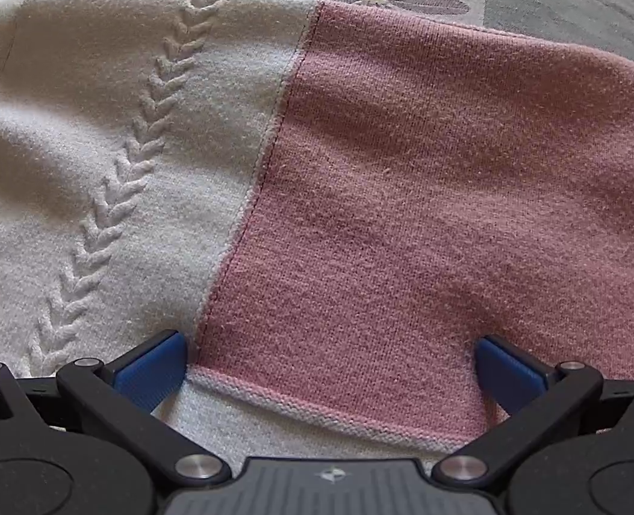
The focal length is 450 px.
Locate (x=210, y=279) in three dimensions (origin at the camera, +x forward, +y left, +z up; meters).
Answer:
(0.134, 0.032, -0.007)

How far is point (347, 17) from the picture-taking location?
15.6cm

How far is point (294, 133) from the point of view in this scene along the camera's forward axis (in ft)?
0.491

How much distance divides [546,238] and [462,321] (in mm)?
40

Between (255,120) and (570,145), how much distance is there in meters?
0.114

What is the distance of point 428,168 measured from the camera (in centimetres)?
14.5

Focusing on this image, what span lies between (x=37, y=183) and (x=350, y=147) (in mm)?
122

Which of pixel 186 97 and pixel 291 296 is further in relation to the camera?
pixel 186 97

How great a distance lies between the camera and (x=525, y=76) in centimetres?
14.2

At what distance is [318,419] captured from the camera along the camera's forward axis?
0.119m

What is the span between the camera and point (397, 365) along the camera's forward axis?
0.124m

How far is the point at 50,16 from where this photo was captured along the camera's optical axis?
0.166m

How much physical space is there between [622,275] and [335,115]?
0.114m

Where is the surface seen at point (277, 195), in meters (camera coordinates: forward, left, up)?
(0.144, 0.013, 0.020)

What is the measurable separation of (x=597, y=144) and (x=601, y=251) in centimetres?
4.1

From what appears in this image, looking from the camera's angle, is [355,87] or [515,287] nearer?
[515,287]

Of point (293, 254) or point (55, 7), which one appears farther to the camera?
point (55, 7)

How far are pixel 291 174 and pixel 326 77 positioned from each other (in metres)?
0.040

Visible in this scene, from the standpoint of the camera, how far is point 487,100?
5.74 inches

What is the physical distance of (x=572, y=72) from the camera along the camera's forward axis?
137 mm

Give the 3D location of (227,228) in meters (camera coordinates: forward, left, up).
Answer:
(0.141, 0.029, 0.009)
